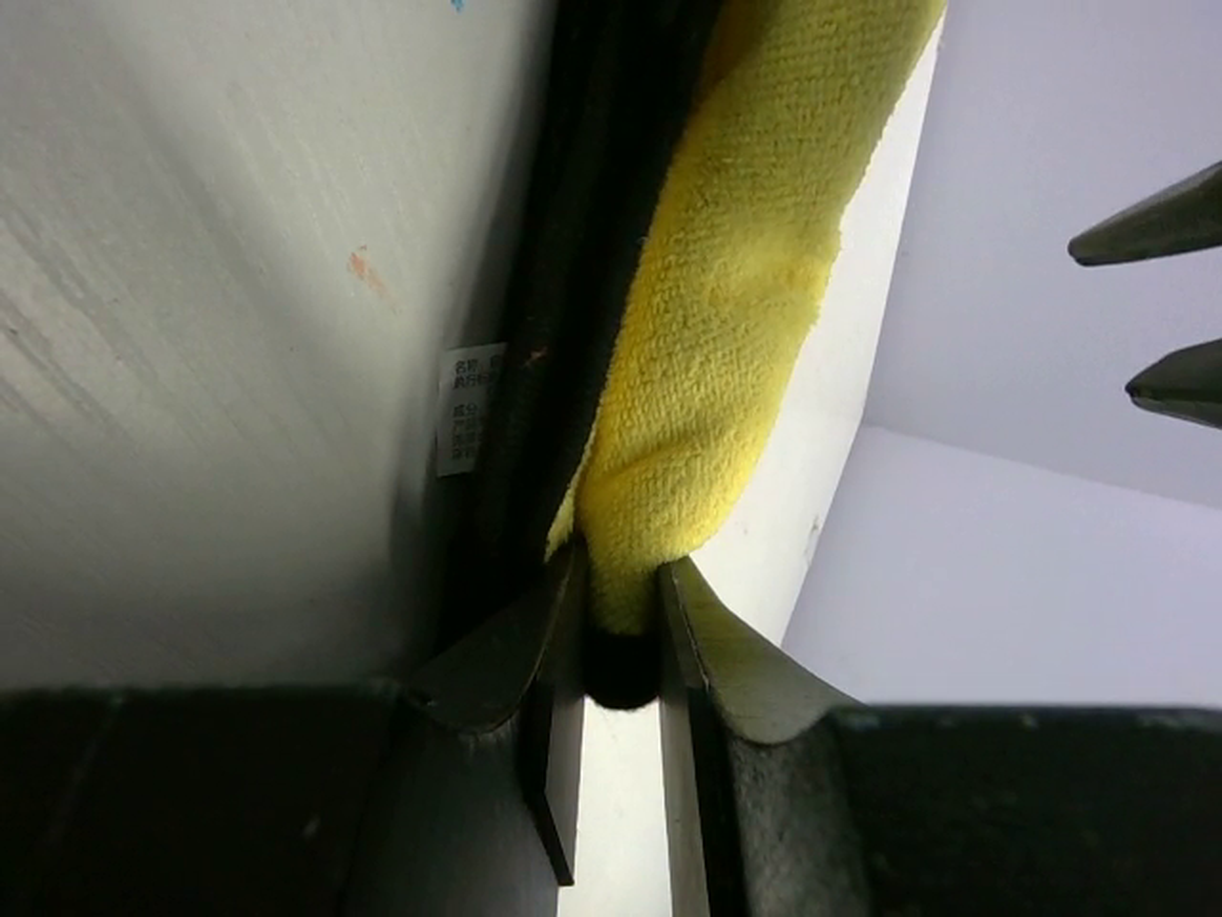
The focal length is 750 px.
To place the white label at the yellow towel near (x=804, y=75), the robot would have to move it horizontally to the right in the image.
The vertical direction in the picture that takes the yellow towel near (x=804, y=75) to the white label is down.
